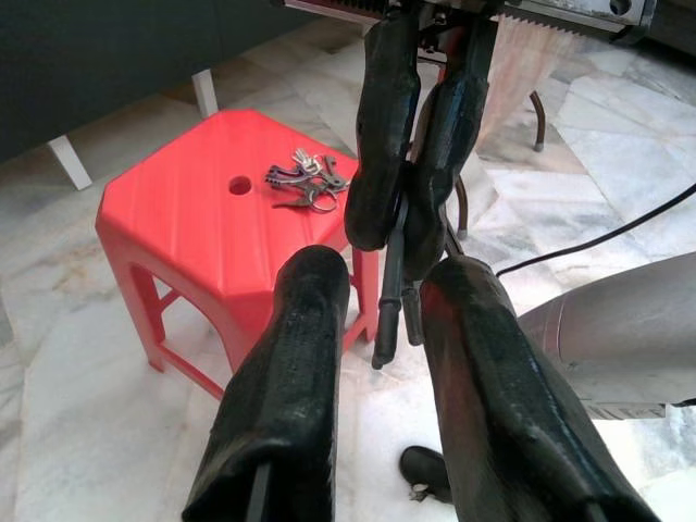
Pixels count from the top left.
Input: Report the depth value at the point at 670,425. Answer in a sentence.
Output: The point at 670,425 has a depth from the camera of 0.826m.
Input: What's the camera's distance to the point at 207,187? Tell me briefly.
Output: The point at 207,187 is at a depth of 0.542m.
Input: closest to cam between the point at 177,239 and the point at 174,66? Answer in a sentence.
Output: Of the point at 177,239 and the point at 174,66, the one in front from the camera's view is the point at 177,239.
